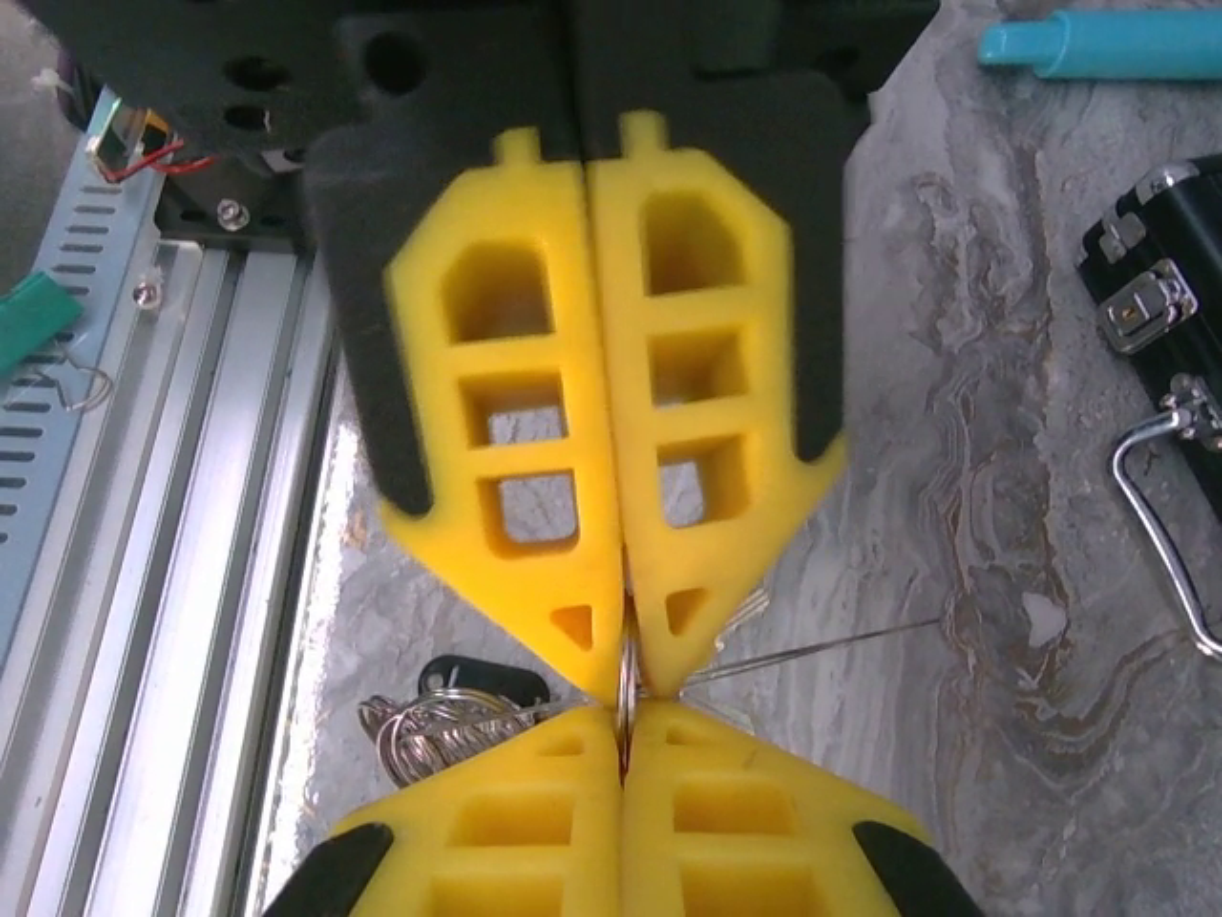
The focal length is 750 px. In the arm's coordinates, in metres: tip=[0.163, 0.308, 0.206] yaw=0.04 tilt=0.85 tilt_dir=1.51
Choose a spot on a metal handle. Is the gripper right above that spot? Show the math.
Metal handle: at (1173, 421)
Going straight down, the gripper lands at: (562, 768)
Offset right in the image ≈ 0.249 m
Offset up in the image ≈ 0.126 m
Image right, in the arm's axes = (cos(yaw), sin(yaw)) = (cos(0.04), sin(0.04)) = (0.999, 0.040)
Image up, in the arm's axes = (-sin(yaw), cos(yaw)) = (-0.040, 0.999)
Move = offset right × image right + offset up × image up = 0.249 × (0.999, 0.040) + 0.126 × (-0.040, 0.999) = (0.244, 0.136) m
New position = tip + move = (0.163, 0.308) + (0.244, 0.136) = (0.407, 0.444) m
Length of the move = √(0.244² + 0.136²) = 0.279 m
Lined up (within 0.02 m)? 0.279 ≥ 0.02, so no
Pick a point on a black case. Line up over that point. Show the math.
Black case: at (1152, 262)
Going straight down, the gripper lands at: (562, 768)
Offset right in the image ≈ 0.247 m
Offset up in the image ≈ 0.192 m
Image right, in the arm's axes = (cos(yaw), sin(yaw)) = (cos(0.04), sin(0.04)) = (0.999, 0.040)
Image up, in the arm's axes = (-sin(yaw), cos(yaw)) = (-0.040, 0.999)
Move = offset right × image right + offset up × image up = 0.247 × (0.999, 0.040) + 0.192 × (-0.040, 0.999) = (0.239, 0.202) m
New position = tip + move = (0.163, 0.308) + (0.239, 0.202) = (0.402, 0.510) m
Length of the move = √(0.239² + 0.202²) = 0.313 m
Lined up before the move (within 0.02 m)? 0.313 ≥ 0.02, so no
